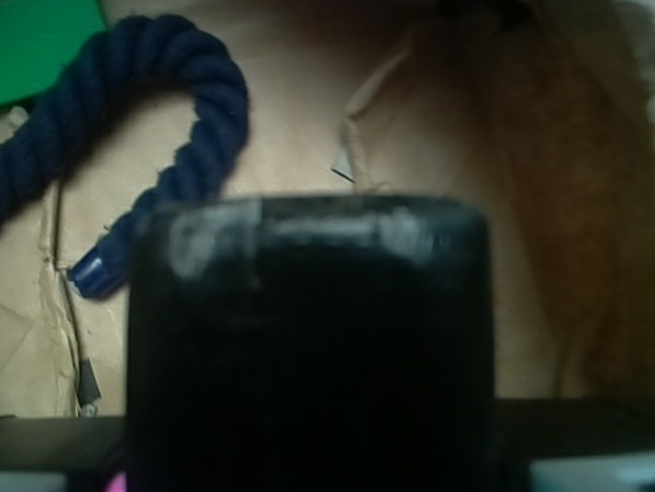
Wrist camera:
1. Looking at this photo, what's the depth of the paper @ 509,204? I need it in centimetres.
16.8 cm
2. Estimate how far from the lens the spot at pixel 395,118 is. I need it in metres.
0.167 m
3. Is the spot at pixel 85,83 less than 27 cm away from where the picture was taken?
Yes
